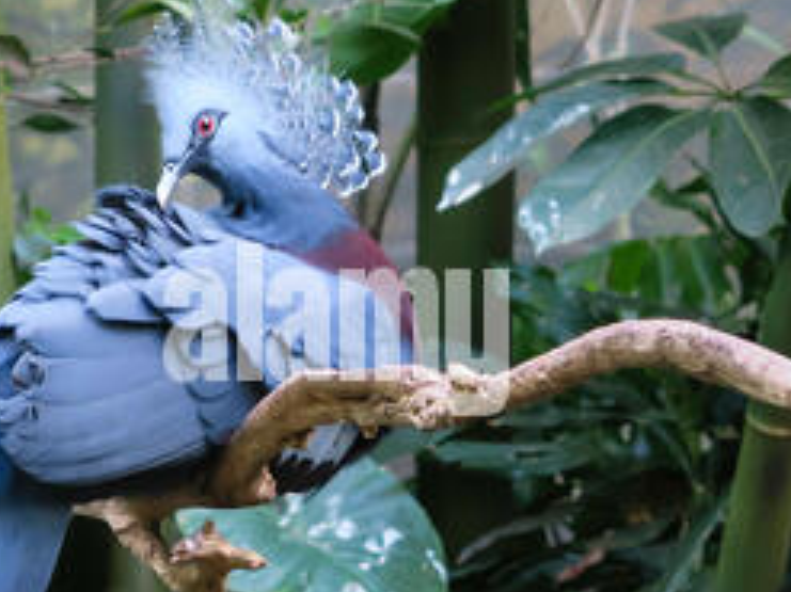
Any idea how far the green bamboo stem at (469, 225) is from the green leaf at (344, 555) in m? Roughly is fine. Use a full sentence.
Going straight from the green bamboo stem at (469, 225) to the green leaf at (344, 555) covers 0.4 meters.
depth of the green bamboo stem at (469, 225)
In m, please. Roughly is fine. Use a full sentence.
Along the camera's viewing axis, the green bamboo stem at (469, 225) is 2.4 meters out.
